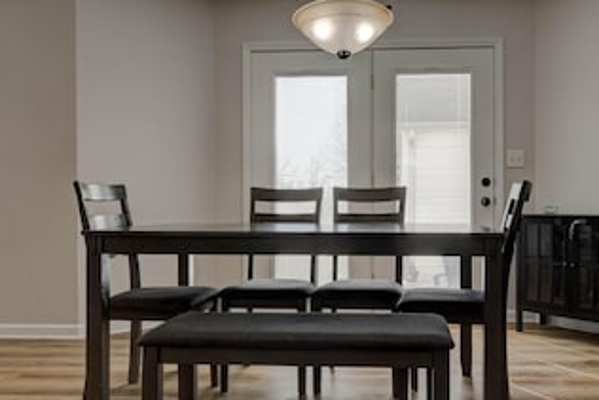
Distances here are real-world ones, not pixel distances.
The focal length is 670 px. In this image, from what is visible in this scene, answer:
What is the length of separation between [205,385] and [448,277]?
213 centimetres

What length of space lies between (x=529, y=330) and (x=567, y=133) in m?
1.33

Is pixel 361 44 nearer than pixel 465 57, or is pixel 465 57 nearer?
pixel 361 44

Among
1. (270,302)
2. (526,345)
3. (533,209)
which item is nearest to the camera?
(270,302)

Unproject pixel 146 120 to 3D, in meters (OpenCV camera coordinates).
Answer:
(-1.00, -0.53, 4.59)

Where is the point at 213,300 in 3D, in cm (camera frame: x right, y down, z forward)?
(-35, 42, 283)

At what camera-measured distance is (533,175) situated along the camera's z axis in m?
4.52

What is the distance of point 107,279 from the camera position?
2543 millimetres

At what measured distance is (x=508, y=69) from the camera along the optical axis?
4522 mm

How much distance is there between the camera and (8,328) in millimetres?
4362

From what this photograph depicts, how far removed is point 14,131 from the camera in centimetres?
436

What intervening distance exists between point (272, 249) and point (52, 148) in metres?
2.54

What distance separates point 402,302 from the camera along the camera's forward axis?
2.52 m

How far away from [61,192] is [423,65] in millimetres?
2519

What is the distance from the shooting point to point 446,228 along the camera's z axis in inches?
96.1

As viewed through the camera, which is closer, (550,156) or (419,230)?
(419,230)

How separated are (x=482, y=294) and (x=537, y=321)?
2.23m

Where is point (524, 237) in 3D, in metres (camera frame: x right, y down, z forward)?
(1.45, 0.24, 4.14)

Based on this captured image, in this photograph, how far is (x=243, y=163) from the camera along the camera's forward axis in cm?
488

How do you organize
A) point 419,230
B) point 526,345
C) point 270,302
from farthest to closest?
1. point 526,345
2. point 270,302
3. point 419,230

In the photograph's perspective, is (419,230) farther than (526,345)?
No

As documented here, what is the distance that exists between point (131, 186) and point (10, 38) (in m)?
1.16

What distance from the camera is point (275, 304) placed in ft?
9.71
